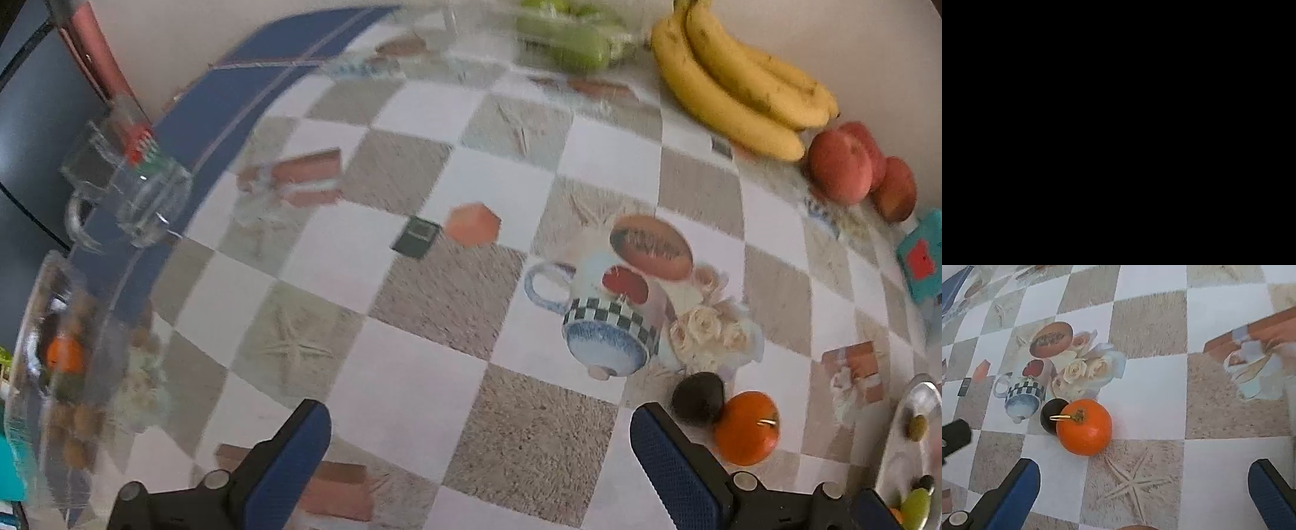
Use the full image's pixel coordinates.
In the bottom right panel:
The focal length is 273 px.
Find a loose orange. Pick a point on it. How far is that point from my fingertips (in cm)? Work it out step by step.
Where the fingertips would meet: at (1144, 461), depth ≈ 12.9 cm
Loose orange: at (1085, 427), depth ≈ 15.9 cm
Ahead = object depth - fingertip depth = 15.9 - 12.9 = 3.0 cm
Right of the fingertips ≈ -3.5 cm
Down from the fingertips ≈ -1.2 cm
Distance = √(ahead² + right² + down²) = √(3.0² + (-3.5)² + (-1.2)²) = 4.8 cm
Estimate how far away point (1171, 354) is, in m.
0.193
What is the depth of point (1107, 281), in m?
0.251
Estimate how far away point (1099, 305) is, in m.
0.241
